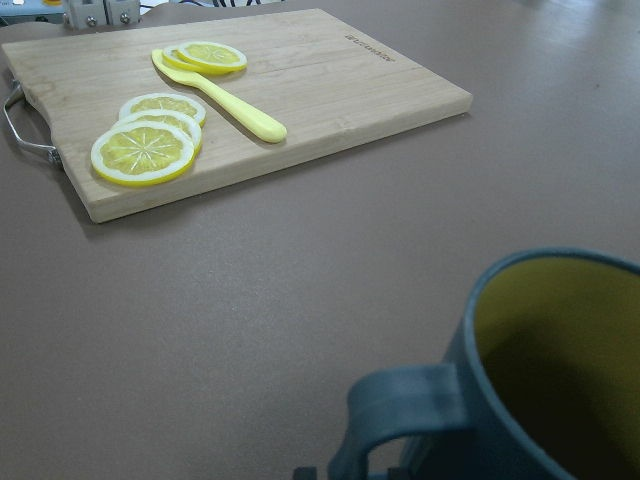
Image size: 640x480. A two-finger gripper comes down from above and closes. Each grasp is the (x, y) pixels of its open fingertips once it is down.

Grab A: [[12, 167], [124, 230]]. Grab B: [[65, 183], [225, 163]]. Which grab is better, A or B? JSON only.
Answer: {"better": "B", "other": "misses"}

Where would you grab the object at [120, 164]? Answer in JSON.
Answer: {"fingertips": [[83, 142], [216, 157]]}

